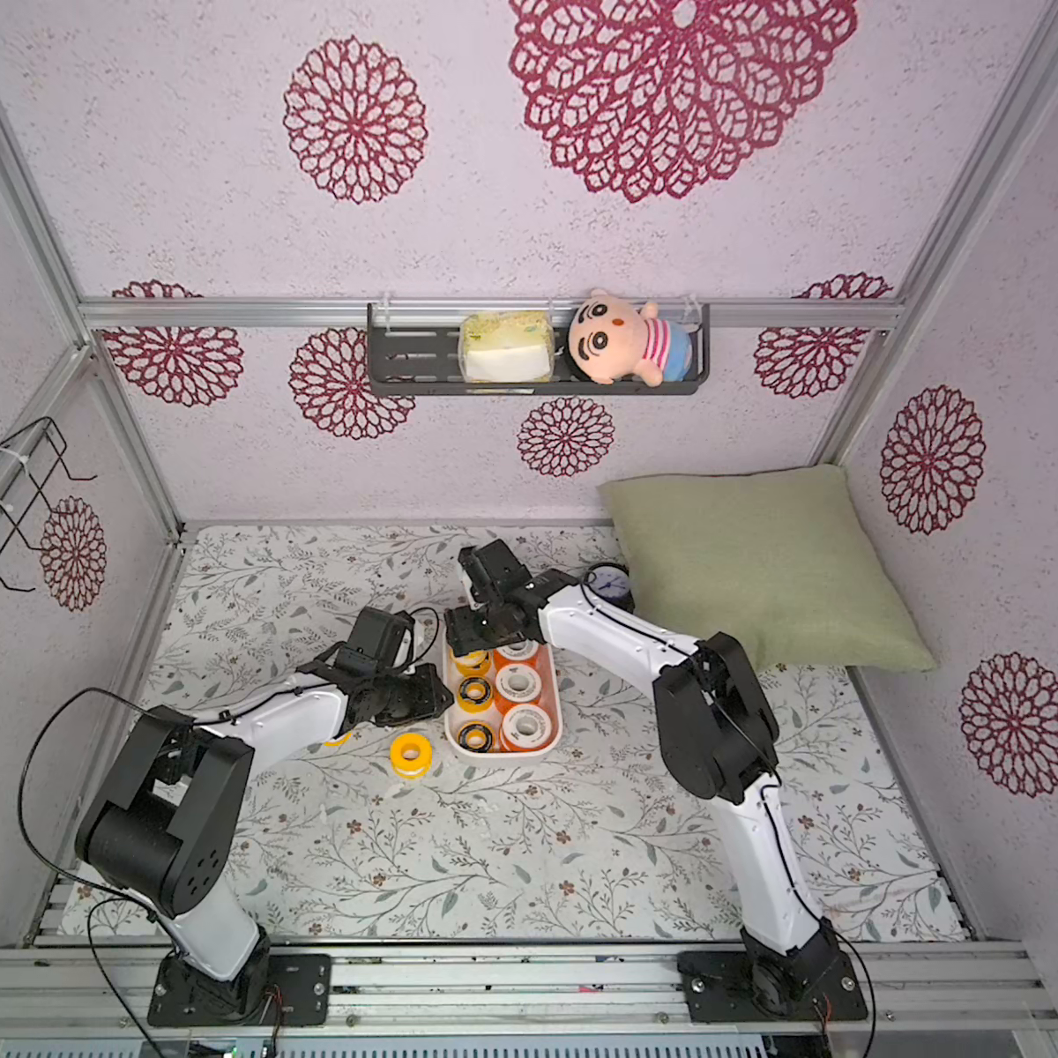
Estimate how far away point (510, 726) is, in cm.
92.4
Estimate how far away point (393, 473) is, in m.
1.196
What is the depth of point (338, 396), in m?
1.082
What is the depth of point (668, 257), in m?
0.914
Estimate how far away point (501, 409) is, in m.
1.108
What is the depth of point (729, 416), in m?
1.122
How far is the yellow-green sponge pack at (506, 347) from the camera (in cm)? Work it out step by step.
Actual span ≈ 12.9 cm
Edge pixels: (459, 347), (552, 347)
Apparent span = 552 - 459 = 93 px
Focal length ≈ 660 px
Distance = focal length × actual span / apparent span = 660 × 12.9 / 93 = 91.5 cm
